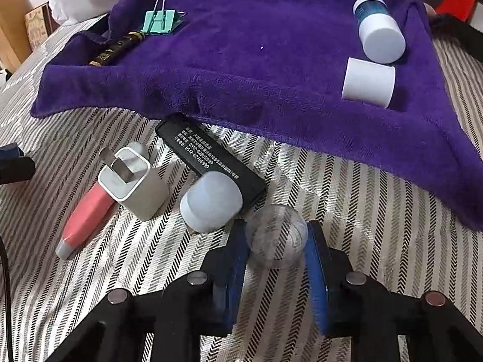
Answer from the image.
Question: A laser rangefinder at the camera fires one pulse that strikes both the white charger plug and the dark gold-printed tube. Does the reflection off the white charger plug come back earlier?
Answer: yes

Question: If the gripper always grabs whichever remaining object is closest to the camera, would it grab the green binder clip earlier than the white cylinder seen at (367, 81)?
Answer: no

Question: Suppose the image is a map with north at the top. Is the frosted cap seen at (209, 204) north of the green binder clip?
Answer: no

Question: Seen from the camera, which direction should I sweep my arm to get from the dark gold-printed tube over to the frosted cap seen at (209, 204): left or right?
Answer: right

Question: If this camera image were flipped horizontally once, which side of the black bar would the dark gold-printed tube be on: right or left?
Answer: right

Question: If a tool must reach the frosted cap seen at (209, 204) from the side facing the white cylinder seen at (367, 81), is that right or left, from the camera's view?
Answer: right

